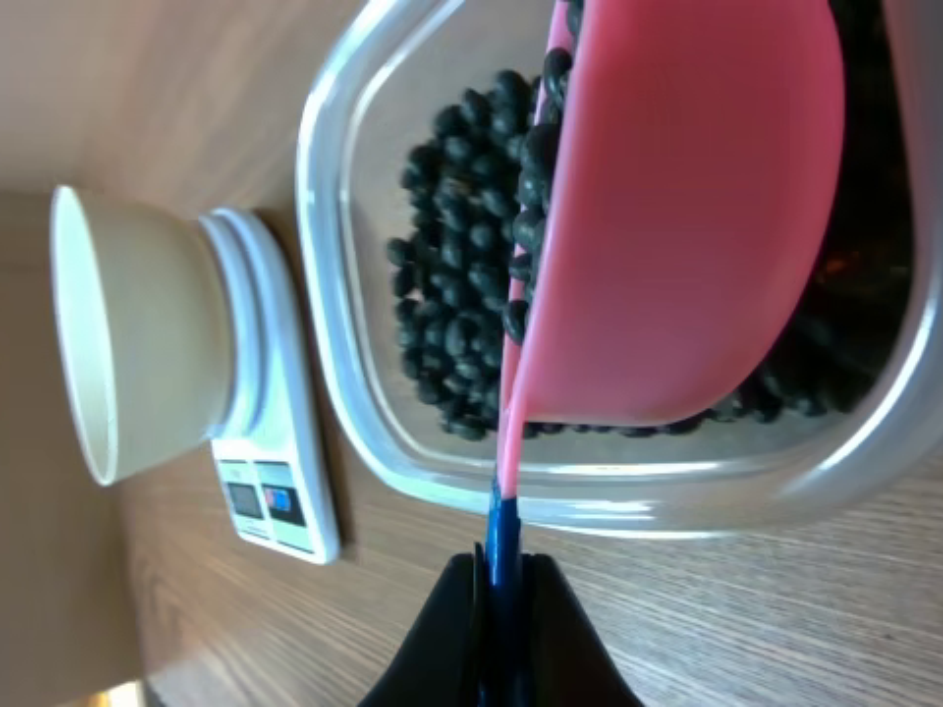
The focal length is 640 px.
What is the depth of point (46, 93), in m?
0.706
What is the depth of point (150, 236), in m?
0.323
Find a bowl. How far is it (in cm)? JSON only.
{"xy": [737, 478], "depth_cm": 9.5}
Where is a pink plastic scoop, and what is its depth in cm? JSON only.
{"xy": [702, 136], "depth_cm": 8.3}
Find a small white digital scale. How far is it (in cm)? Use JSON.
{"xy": [266, 440], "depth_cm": 37.7}
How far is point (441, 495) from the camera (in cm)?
14.8
